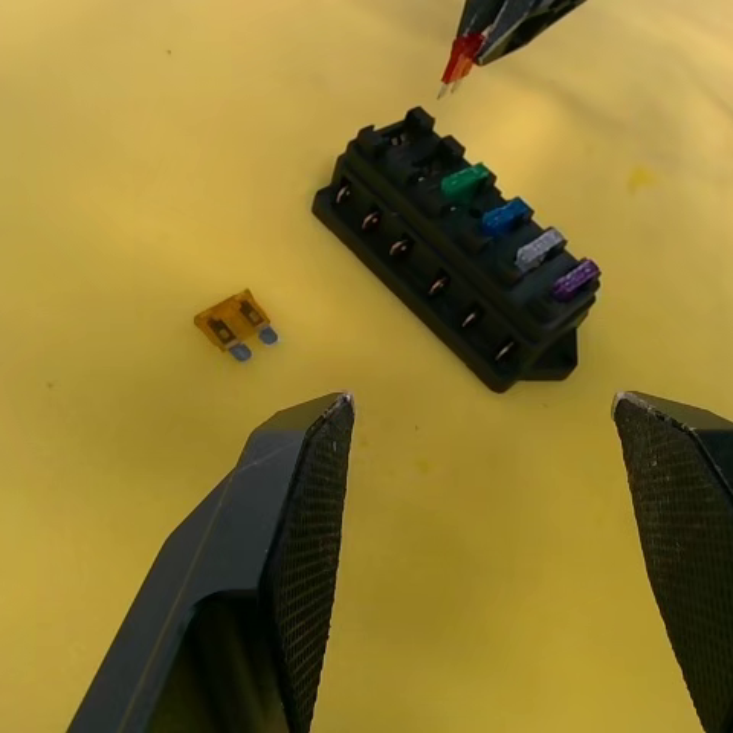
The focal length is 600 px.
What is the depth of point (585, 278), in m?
0.193
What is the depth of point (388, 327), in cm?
20.7
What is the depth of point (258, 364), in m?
0.183
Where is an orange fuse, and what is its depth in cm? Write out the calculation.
Pixel: (235, 324)
Endpoints: (211, 343), (264, 310)
Size in pixels = √((264 − 211)² + (343 − 310)²) = 62 px
Actual size ≈ 1.9 cm
Distance from the camera = focal length × actual size / size in pixels = 600 × 1.9 / 62 = 18.4 cm
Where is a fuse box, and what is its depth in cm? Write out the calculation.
Pixel: (460, 258)
Endpoints: (353, 140), (576, 362)
Size in pixels = √((576 − 353)² + (362 − 140)²) = 315 px
Actual size ≈ 10.8 cm
Distance from the camera = focal length × actual size / size in pixels = 600 × 10.8 / 315 = 20.6 cm
